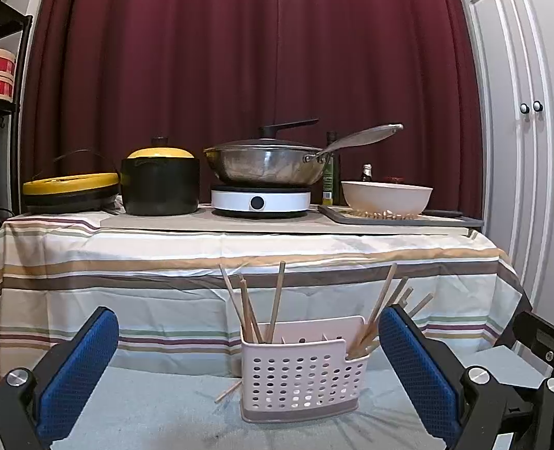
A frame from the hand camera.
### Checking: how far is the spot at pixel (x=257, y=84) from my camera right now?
108.0 cm

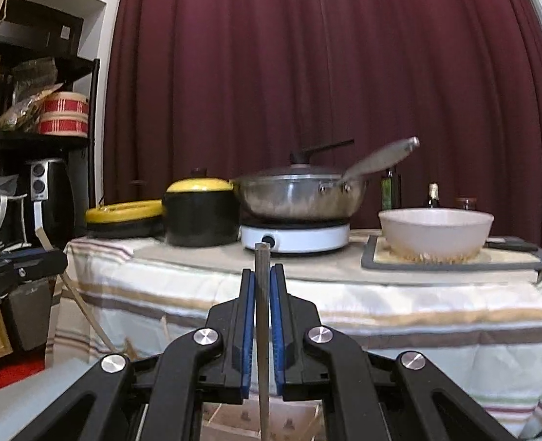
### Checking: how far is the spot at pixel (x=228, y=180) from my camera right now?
111.7 cm

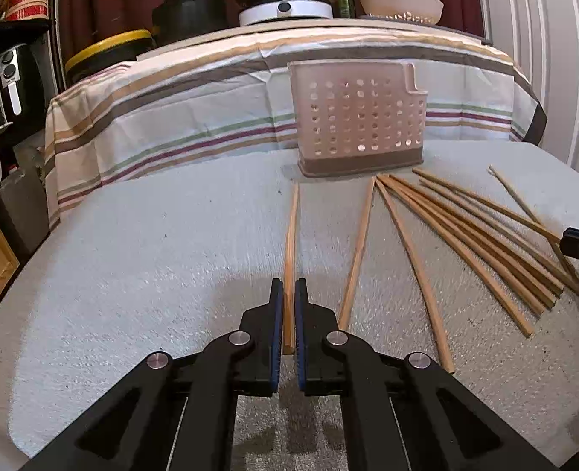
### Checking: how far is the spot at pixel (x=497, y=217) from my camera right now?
21.8 cm

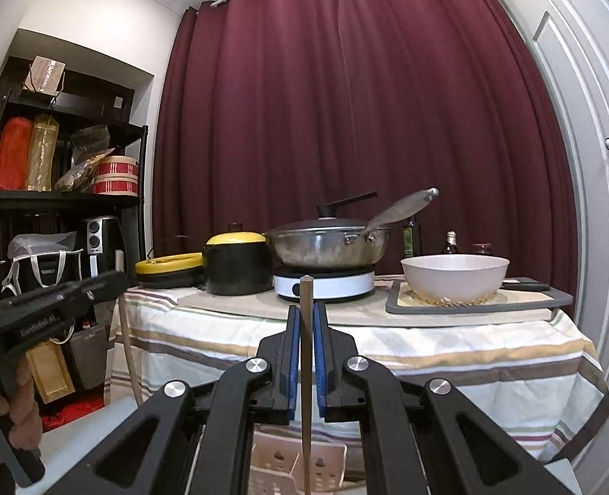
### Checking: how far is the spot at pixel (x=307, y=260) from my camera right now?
56.0 cm

